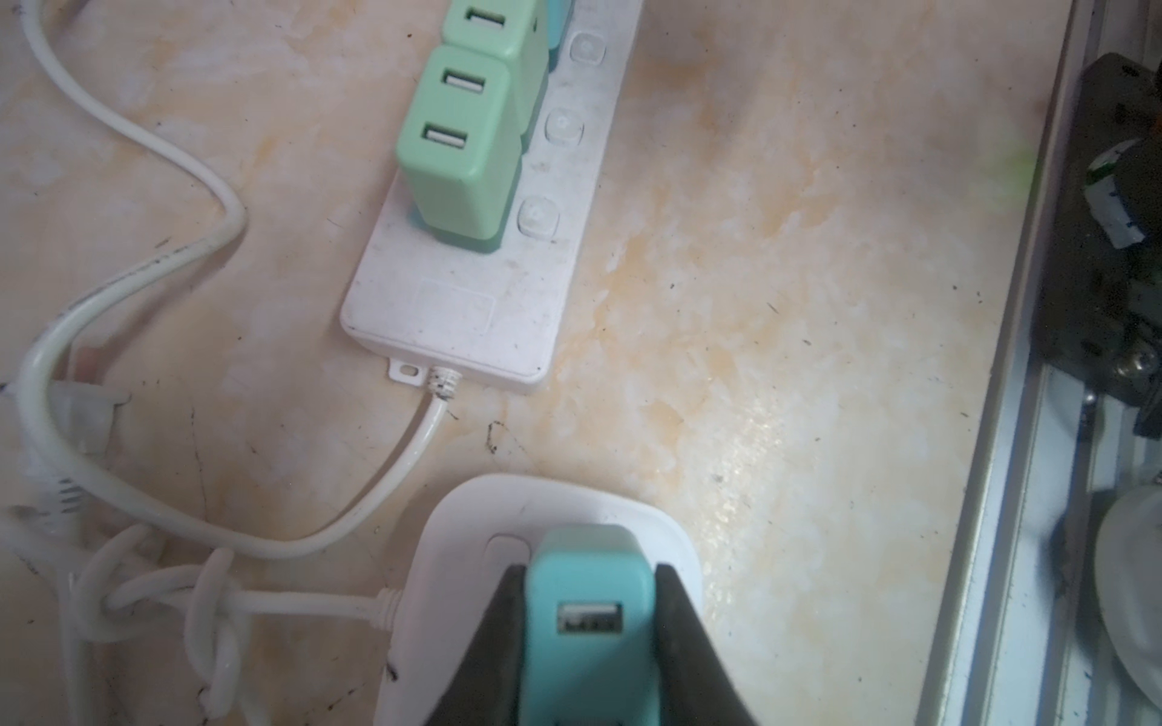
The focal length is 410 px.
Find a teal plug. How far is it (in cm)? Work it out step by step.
Location: (590, 679)
Edges: (526, 625), (653, 625)
Size in pixels = 653 - 526 = 127 px
True size ~ 2.4 cm
Depth = focal length * true size / size in pixels = 410 * 2.4 / 127 = 7.7 cm
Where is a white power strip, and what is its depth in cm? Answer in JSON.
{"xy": [445, 306], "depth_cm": 15.2}
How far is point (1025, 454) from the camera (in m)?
0.19
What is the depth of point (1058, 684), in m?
0.17
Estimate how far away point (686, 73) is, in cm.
22.5
